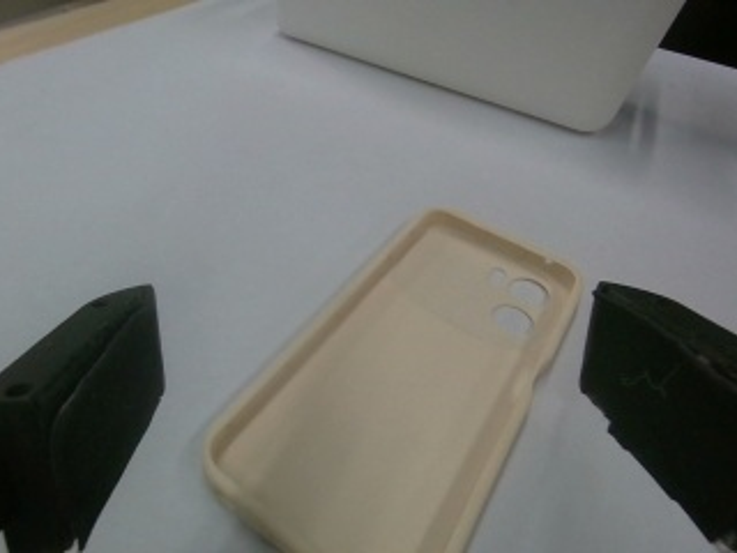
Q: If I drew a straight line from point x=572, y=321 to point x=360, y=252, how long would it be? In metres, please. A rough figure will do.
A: 0.10 metres
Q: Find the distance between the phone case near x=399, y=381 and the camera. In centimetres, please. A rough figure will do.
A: 19 centimetres
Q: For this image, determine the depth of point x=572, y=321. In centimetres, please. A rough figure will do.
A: 23 centimetres
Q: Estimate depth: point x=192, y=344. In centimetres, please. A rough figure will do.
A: 19 centimetres
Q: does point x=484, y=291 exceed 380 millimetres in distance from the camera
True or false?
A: false
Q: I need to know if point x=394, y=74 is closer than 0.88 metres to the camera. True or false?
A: true
